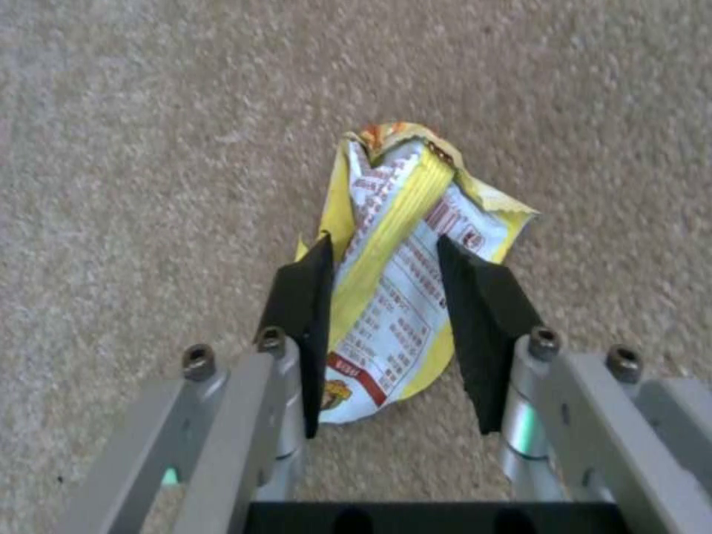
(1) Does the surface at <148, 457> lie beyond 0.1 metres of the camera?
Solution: Nope
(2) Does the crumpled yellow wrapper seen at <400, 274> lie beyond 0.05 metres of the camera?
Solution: Yep
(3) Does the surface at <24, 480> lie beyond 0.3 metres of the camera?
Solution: Nope
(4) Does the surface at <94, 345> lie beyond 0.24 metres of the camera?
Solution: Nope
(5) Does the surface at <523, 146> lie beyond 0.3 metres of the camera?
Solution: Nope
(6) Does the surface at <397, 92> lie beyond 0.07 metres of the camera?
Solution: Yep
